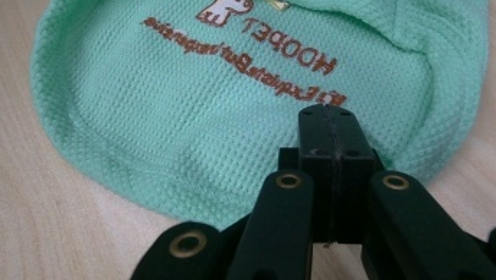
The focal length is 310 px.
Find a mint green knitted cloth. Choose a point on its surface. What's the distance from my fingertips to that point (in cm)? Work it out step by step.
Where the fingertips would meet: pixel (317, 125), depth ≈ 11.2 cm
Mint green knitted cloth: pixel (179, 71), depth ≈ 11.5 cm
Forward = object depth − fingertip depth = 11.5 − 11.2 = 0.3 cm
Right of the fingertips ≈ -5.0 cm
Down from the fingertips ≈ -1.9 cm
Total distance = √(forward² + right² + down²) = √(0.3² + (-5.0)² + (-1.9)²) = 5.4 cm
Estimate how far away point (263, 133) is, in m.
0.099
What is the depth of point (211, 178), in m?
0.094
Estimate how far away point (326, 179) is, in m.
0.071
